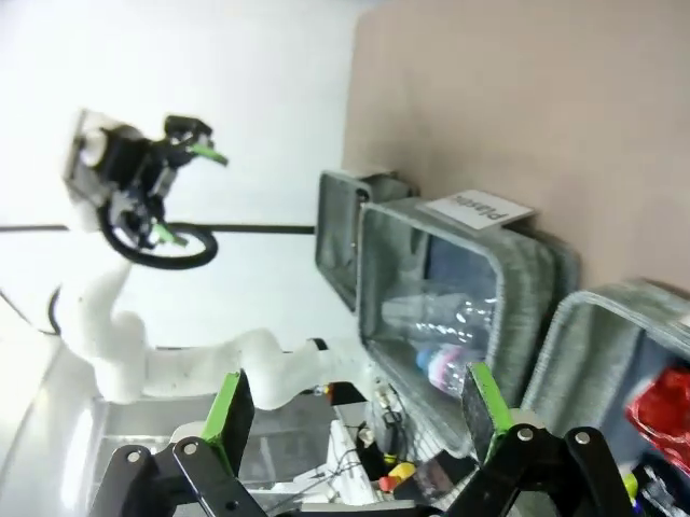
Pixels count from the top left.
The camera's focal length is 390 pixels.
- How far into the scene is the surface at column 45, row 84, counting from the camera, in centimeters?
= 87.2
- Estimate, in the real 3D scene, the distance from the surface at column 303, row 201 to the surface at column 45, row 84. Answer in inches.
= 38.0
